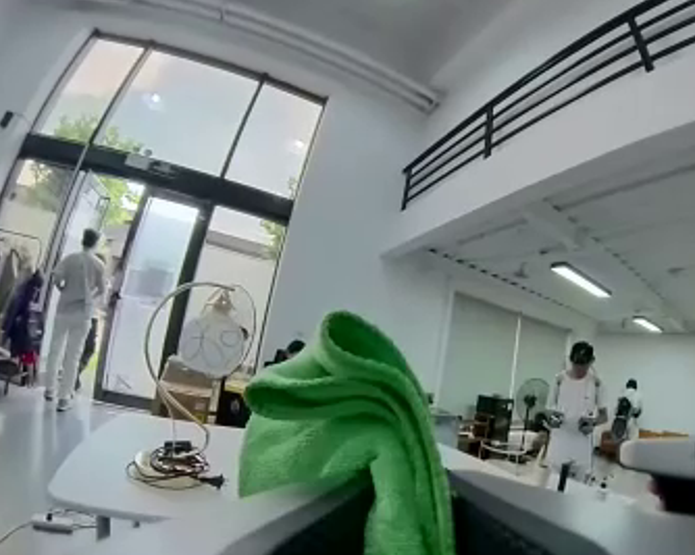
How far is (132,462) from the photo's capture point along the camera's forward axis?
544 mm

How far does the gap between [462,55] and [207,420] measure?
5227mm

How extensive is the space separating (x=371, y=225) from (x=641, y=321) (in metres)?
4.70

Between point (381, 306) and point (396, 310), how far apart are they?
21.9 centimetres

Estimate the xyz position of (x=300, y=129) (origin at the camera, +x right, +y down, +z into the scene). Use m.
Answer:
(-0.686, -2.084, 4.343)

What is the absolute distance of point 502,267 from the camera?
4.31 meters

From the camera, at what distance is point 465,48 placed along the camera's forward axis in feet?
11.68

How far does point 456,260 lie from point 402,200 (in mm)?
1210

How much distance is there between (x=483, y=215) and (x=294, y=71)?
3.46 m

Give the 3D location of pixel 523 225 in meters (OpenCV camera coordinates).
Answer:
(1.832, -0.591, 3.011)

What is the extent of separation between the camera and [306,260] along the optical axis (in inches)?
152.06

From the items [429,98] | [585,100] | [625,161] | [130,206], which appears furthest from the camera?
[429,98]

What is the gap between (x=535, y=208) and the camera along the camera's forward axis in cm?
243.0

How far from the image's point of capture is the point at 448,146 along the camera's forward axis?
3.69m

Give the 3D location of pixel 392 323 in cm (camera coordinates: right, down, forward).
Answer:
(58.4, 60.0, 407.2)

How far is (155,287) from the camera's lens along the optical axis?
339.0cm

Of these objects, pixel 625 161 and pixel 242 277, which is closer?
pixel 625 161

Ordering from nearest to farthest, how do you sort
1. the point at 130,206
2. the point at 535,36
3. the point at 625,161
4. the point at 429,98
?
1. the point at 625,161
2. the point at 535,36
3. the point at 130,206
4. the point at 429,98

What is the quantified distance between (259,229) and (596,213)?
371.2 centimetres

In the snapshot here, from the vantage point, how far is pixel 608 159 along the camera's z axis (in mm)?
1479

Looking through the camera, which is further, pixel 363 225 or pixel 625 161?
pixel 363 225

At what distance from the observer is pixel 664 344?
14.237ft
